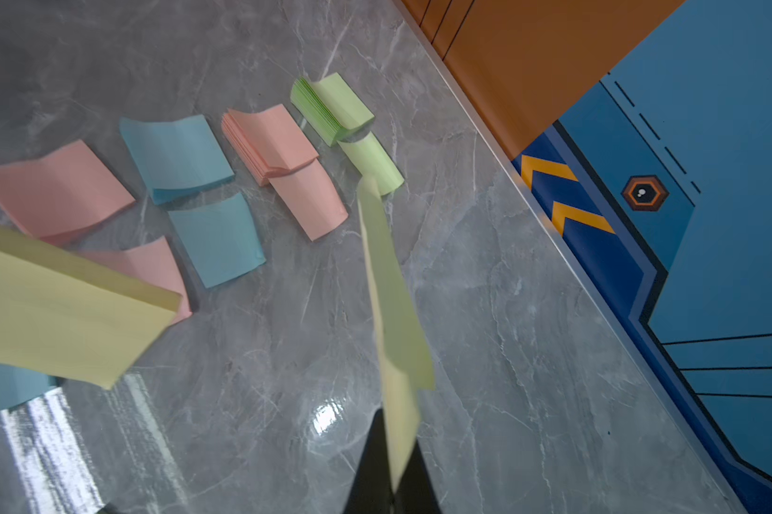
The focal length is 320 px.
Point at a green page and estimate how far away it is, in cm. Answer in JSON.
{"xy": [372, 162], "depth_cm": 39.4}
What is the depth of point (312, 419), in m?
0.291
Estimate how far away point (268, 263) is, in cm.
32.4
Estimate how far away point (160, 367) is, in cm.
26.9
